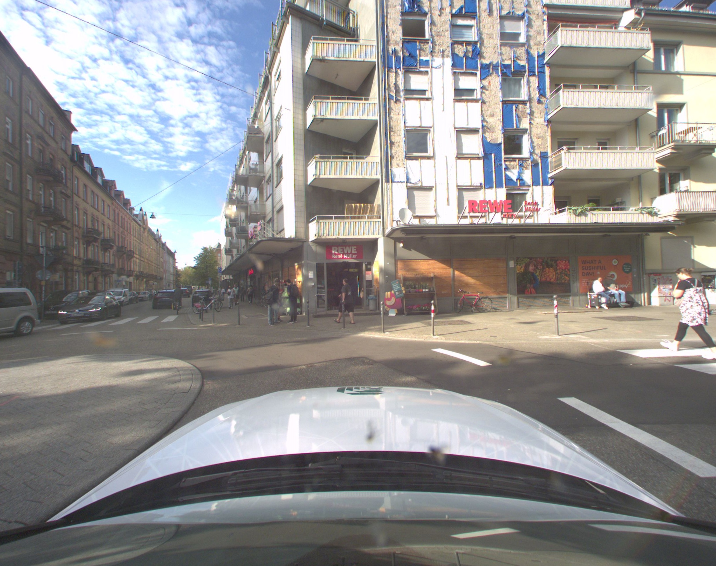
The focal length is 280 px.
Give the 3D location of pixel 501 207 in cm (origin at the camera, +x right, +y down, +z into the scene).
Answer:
(573, -297, 1131)

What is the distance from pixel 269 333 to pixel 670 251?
19.2 meters

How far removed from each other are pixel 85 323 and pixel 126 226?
48748 millimetres

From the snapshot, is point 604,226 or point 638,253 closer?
point 604,226

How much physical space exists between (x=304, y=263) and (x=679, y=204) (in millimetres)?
17640

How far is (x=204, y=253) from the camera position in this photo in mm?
74269

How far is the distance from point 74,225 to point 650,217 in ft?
155

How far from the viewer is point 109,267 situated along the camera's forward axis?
125 feet

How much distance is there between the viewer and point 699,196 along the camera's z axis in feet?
43.1

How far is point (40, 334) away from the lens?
34.9 ft

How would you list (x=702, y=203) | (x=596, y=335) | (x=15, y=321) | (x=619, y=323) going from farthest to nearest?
(x=702, y=203) > (x=15, y=321) > (x=619, y=323) > (x=596, y=335)

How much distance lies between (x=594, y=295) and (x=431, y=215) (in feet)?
27.5

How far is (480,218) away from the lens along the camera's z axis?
13338mm

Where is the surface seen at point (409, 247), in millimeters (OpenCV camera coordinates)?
(2341, -1625, 12912)

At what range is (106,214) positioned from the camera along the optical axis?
41209mm

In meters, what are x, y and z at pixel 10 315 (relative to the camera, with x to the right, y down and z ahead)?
(-12.30, 1.14, 9.95)

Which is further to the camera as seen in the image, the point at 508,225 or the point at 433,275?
the point at 433,275

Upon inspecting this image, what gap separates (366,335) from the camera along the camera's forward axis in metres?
8.38

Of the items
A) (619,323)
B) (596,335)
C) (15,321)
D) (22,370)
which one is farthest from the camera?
(15,321)

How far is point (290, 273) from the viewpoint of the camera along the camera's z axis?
51.6 ft

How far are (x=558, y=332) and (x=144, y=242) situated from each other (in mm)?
83990

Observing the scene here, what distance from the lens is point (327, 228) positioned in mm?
12885

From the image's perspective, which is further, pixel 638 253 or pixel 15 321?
pixel 638 253
